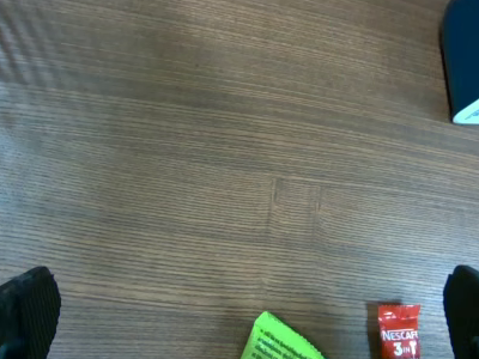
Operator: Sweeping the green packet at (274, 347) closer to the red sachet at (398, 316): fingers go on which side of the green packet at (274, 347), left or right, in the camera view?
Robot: left
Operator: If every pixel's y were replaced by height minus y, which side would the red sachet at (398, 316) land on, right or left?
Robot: right
